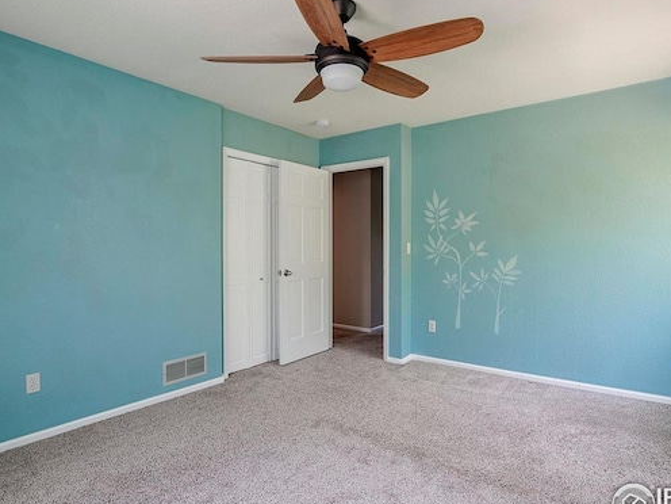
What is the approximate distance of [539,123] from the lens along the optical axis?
11.2 ft

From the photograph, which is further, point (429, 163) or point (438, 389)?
point (429, 163)

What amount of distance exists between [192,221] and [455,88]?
2.27 metres

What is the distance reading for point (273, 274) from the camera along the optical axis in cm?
419

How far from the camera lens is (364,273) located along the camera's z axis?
5.75 meters

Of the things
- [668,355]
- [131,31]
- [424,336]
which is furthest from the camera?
[424,336]

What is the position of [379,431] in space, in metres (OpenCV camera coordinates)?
(0.28, 1.12, 2.54)

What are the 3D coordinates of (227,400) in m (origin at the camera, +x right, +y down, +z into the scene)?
(-0.81, 1.12, 3.10)

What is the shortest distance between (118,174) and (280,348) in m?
2.09

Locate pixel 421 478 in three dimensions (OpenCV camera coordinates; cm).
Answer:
(42, 112, 200)

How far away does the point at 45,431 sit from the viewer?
2506 millimetres

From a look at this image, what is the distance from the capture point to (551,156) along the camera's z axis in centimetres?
337

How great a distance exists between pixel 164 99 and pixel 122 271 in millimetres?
1312

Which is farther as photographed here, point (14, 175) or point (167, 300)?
point (167, 300)

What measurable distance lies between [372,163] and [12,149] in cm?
286

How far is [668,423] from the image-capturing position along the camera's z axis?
2572 millimetres

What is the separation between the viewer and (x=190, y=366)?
329cm

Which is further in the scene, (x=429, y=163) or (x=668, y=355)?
(x=429, y=163)

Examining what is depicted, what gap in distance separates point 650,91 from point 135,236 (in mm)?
3818

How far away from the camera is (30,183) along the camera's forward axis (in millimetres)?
2472

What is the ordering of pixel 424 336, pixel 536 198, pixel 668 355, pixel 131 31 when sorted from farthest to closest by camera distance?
pixel 424 336
pixel 536 198
pixel 668 355
pixel 131 31

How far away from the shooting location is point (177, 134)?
323 cm

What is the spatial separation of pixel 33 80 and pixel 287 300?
2540 mm
